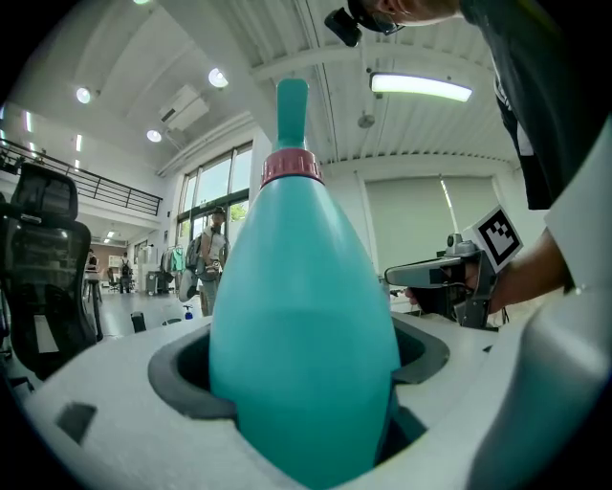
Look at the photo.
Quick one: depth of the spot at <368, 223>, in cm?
The spot at <368, 223> sits about 233.0 centimeters away.
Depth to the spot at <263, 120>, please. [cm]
It's roughly 129.3 centimeters from the lens.
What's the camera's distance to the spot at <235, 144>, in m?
3.589 meters or so.
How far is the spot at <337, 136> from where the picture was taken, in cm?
Depth: 183.9 centimeters.
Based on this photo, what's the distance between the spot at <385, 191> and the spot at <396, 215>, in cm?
roughly 48.1 centimeters
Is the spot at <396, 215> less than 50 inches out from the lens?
nope
